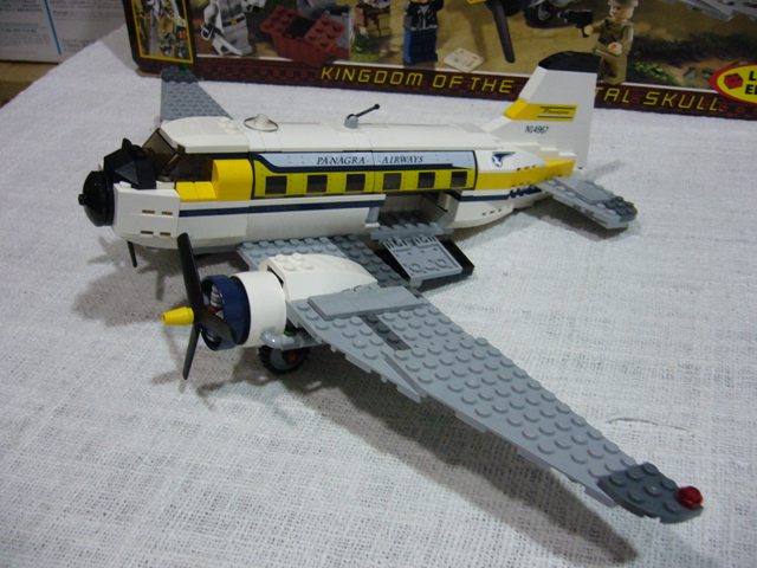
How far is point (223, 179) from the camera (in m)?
0.325
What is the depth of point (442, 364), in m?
0.290
